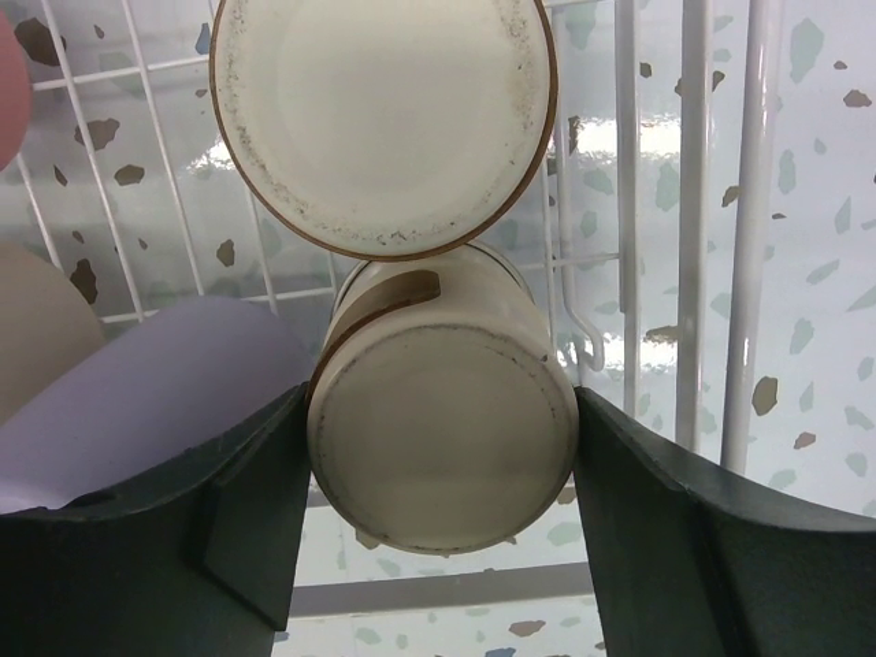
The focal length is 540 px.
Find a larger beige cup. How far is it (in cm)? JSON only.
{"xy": [442, 420], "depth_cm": 12.2}
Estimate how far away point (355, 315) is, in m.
0.131
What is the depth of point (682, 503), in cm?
7.8
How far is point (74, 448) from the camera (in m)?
0.118
